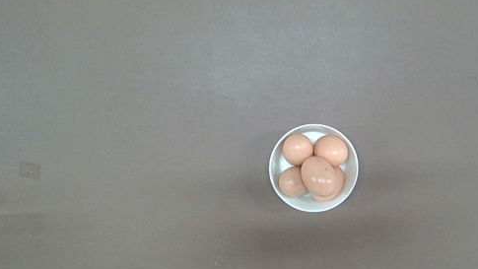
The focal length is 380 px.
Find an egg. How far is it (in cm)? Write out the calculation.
Location: (297, 145)
Edge pixels: (286, 159), (308, 138)
Size in the image = sqrt((308 - 286)^2 + (159 - 138)^2) = 30 px
Actual size ≈ 4.0 cm
Depth = focal length * actual size / size in the image = 380 * 4.0 / 30 = 50.7 cm
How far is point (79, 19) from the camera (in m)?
0.52
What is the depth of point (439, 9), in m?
0.52
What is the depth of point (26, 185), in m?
0.56
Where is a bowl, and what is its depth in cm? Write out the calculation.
Location: (306, 203)
Edge pixels: (269, 168), (358, 168)
Size in the image = 358 - 269 = 89 px
Actual size ≈ 12.0 cm
Depth = focal length * actual size / size in the image = 380 * 12.0 / 89 = 51.2 cm
